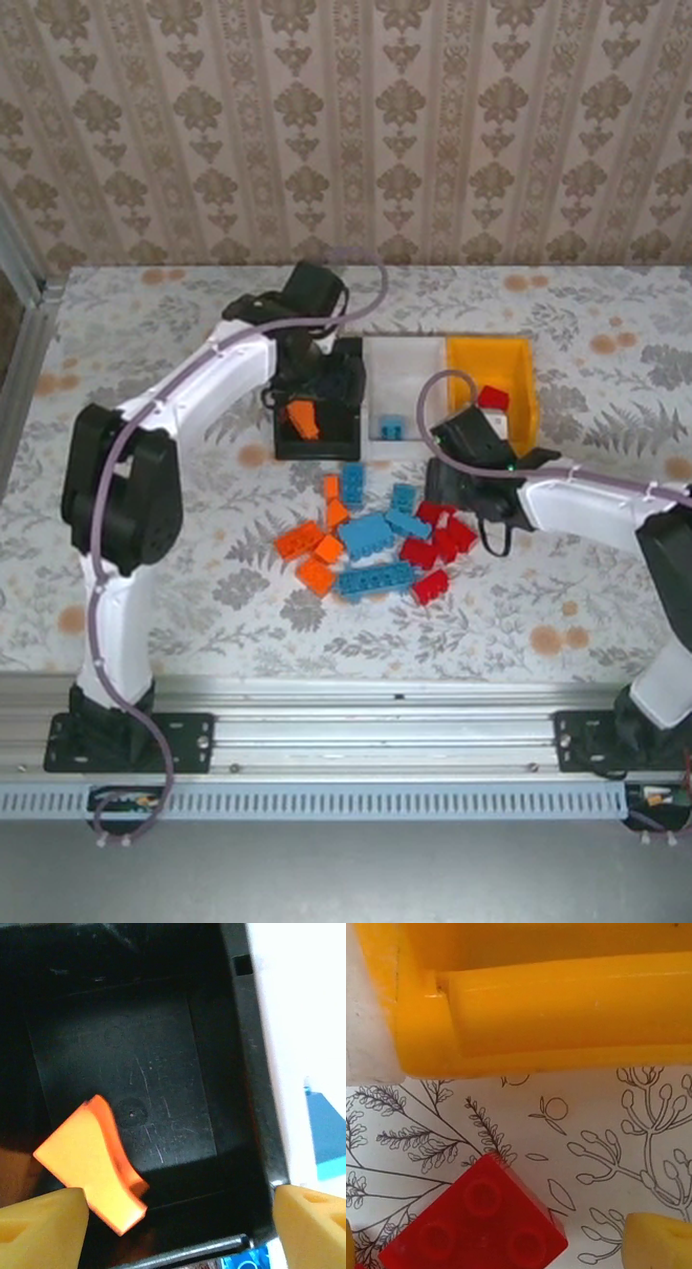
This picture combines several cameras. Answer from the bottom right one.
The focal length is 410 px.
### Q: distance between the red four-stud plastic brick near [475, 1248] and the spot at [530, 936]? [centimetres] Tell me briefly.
Around 9.4 cm.

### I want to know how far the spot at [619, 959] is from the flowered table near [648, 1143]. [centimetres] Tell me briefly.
approx 6.1 cm

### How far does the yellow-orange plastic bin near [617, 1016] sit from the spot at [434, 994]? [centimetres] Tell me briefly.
I'd say 3.9 cm.

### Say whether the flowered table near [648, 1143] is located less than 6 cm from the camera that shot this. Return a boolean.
False

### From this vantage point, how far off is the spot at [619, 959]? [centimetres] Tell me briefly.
8.5 cm, roughly.

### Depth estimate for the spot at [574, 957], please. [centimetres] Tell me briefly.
Approximately 12.8 cm.

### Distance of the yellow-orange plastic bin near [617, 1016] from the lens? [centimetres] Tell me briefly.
Around 8.9 cm.

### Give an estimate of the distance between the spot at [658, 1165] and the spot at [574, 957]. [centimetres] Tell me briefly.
Around 6.8 cm.

